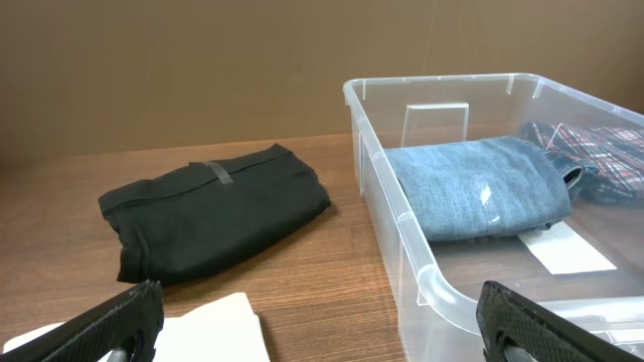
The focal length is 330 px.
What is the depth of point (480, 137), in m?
0.49
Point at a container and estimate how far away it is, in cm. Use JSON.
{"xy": [415, 111], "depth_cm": 46.6}
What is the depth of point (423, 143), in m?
0.49
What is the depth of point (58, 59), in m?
0.51
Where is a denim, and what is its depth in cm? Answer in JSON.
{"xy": [493, 186], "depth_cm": 34.5}
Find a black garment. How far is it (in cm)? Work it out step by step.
Position in the image: (195, 222)
Opposite edges: (123, 245), (317, 179)
Size in pixels = sqrt((317 - 123)^2 + (245 - 179)^2) = 205 px
Real size: about 22.3 cm
Distance = focal length * real size / size in pixels = 330 * 22.3 / 205 = 35.9 cm
